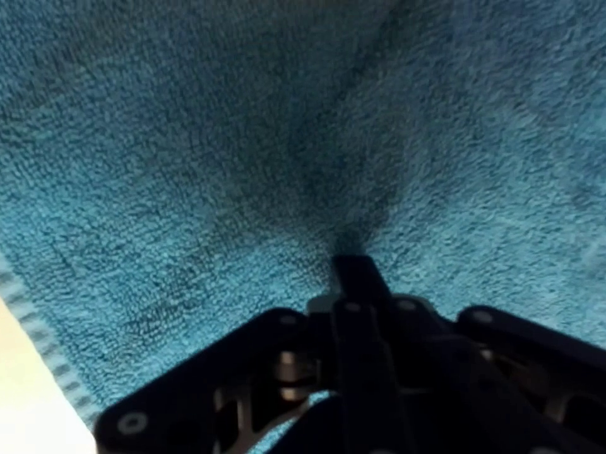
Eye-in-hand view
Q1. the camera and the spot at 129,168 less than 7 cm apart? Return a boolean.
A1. false

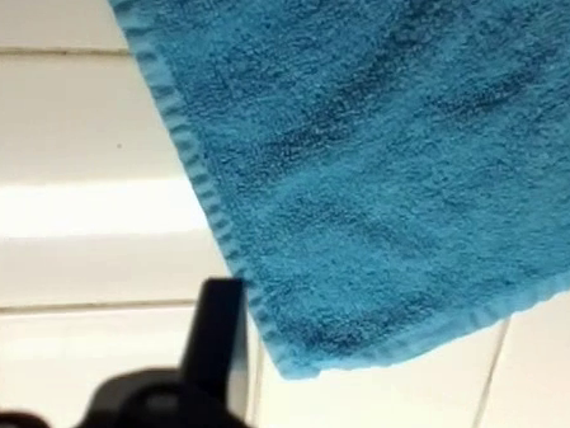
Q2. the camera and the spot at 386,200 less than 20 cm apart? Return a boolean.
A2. false

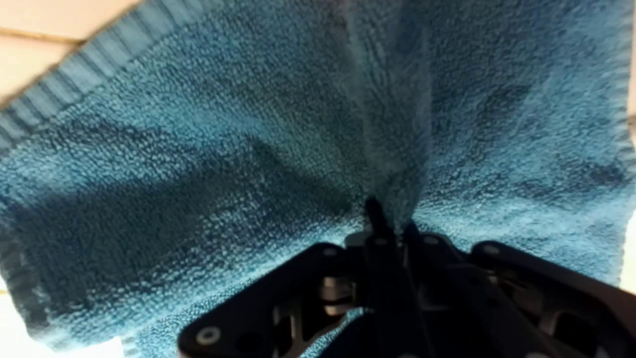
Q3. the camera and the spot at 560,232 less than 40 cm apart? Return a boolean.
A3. true

